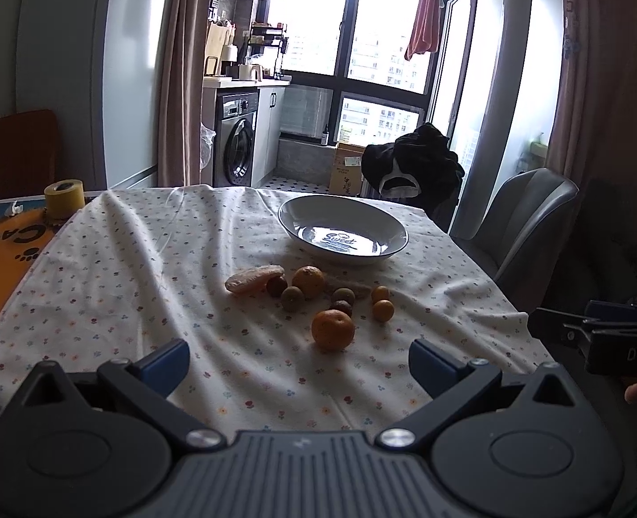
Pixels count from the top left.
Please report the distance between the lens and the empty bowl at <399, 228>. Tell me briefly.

The empty bowl at <399, 228> appears at a camera distance of 53.3 cm.

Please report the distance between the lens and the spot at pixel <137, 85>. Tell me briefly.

The spot at pixel <137, 85> appears at a camera distance of 93.0 cm.

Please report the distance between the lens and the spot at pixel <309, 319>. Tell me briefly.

The spot at pixel <309, 319> appears at a camera distance of 36.5 cm.

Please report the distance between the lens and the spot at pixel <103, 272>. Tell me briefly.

The spot at pixel <103, 272> appears at a camera distance of 35.8 cm.

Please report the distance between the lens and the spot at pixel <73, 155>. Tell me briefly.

The spot at pixel <73, 155> appears at a camera distance of 85.5 cm.

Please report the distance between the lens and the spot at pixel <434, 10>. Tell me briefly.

The spot at pixel <434, 10> appears at a camera distance of 159.8 cm.

